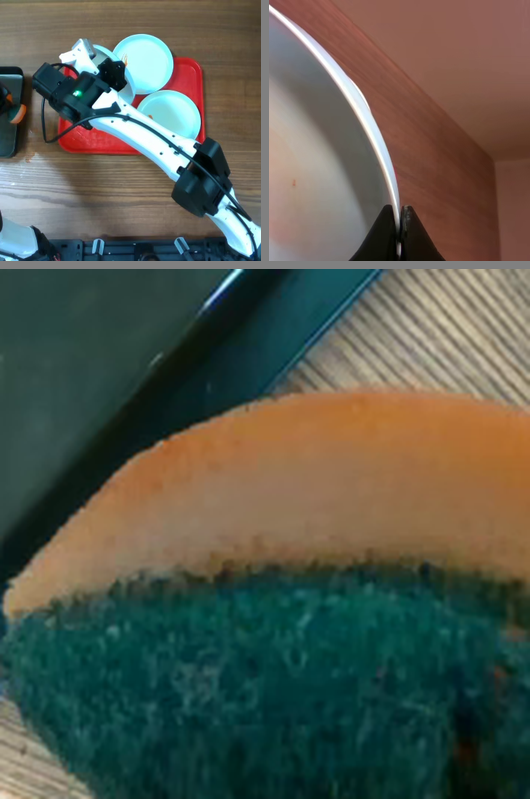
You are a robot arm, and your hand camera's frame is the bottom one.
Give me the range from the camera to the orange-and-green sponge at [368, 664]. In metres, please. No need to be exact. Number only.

0.07

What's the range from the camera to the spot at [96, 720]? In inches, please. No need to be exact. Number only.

3

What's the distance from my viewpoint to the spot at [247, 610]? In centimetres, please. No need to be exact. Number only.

7

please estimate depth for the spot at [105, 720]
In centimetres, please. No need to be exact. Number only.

8

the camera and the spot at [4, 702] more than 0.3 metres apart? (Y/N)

N

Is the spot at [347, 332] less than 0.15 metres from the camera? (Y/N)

N

